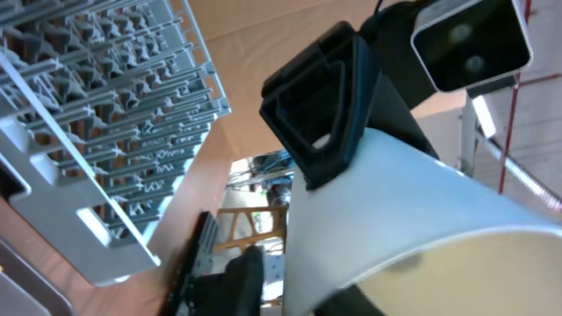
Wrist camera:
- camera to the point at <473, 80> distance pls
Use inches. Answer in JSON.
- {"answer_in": 5.6}
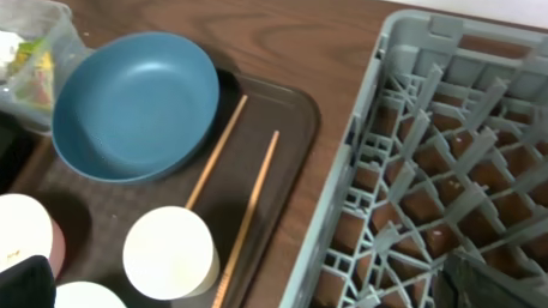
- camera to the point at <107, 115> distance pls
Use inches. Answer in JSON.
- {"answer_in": 18.9}
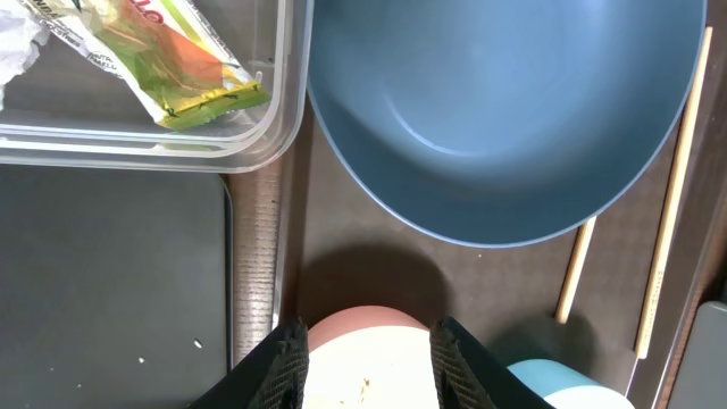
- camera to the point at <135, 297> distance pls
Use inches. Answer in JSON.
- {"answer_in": 8.0}
